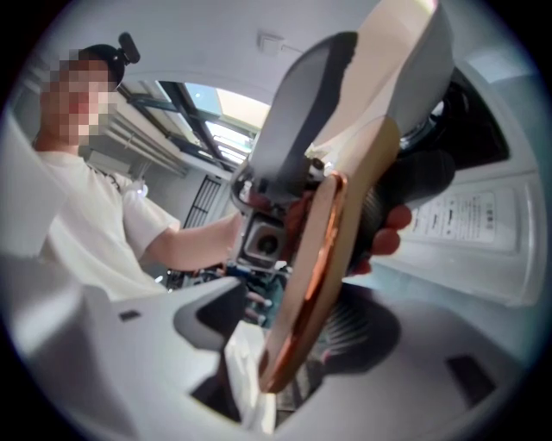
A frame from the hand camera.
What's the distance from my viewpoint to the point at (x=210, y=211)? 17 ft
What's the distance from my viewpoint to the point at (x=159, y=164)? 12 ft
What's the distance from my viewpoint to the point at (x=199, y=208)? 17 ft
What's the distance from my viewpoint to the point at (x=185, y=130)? 9 ft
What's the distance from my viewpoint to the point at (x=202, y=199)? 17 ft
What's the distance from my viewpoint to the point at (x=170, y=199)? 16 ft
